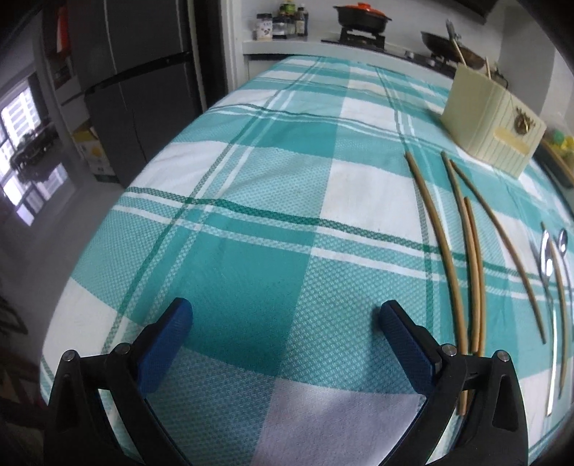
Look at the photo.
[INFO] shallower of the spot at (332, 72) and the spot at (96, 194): The spot at (332, 72)
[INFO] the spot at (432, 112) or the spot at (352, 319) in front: The spot at (352, 319)
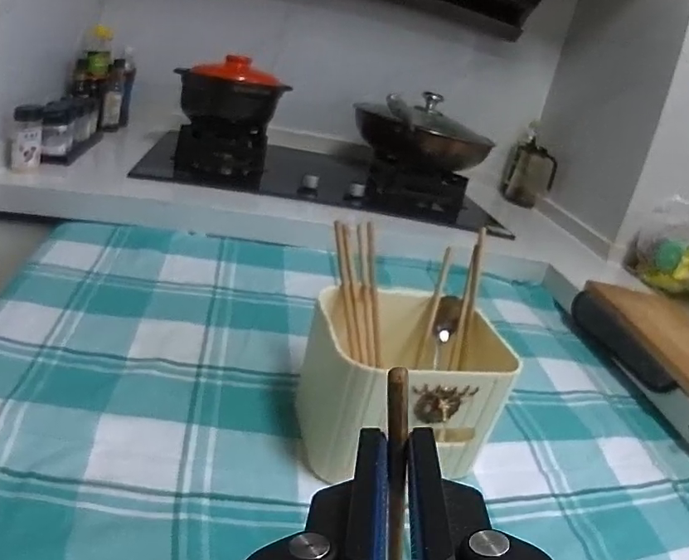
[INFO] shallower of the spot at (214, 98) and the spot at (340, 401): The spot at (340, 401)
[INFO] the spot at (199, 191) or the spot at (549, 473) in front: The spot at (549, 473)
